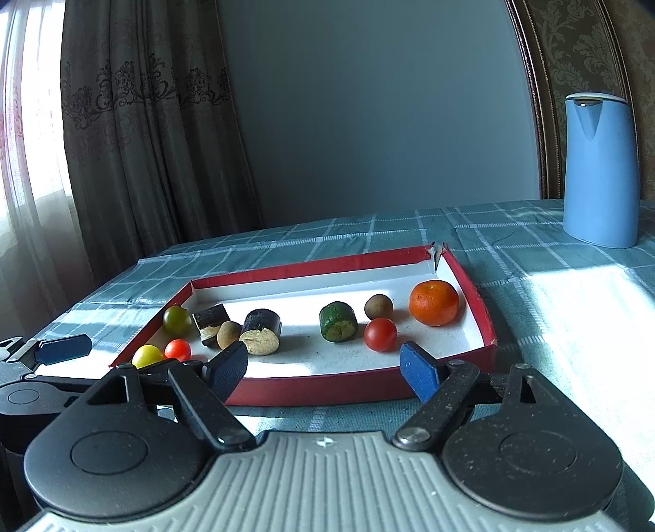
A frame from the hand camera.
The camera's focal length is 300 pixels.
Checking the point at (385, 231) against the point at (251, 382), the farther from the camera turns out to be the point at (385, 231).
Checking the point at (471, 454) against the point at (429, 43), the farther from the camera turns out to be the point at (429, 43).
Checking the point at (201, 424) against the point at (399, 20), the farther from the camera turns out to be the point at (399, 20).
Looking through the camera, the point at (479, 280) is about 0.304 meters away.
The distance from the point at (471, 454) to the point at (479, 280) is 0.294 meters.
